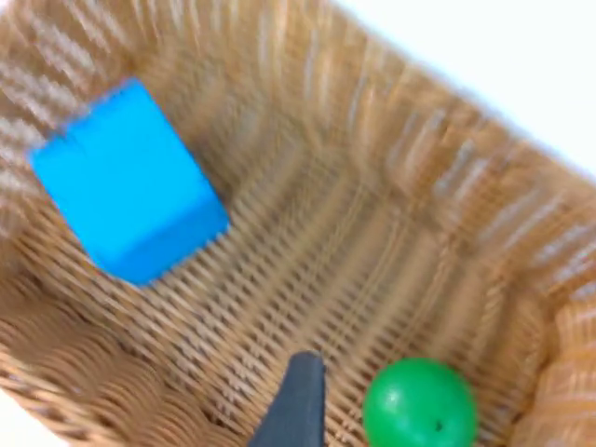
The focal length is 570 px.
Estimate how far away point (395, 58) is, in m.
0.221
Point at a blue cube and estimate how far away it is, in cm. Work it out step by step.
Pixel: (128, 182)
Edge pixels: (80, 117), (179, 262)
Apparent span = √((179 - 80)² + (262 - 117)²) = 176 px
Real span ≈ 7.2 cm
Depth = focal length · real span / apparent span = 570 · 7.2 / 176 = 23.3 cm
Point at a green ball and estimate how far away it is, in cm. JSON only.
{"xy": [419, 405], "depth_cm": 21.9}
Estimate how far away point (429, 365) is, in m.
0.231
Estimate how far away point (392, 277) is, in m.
0.263
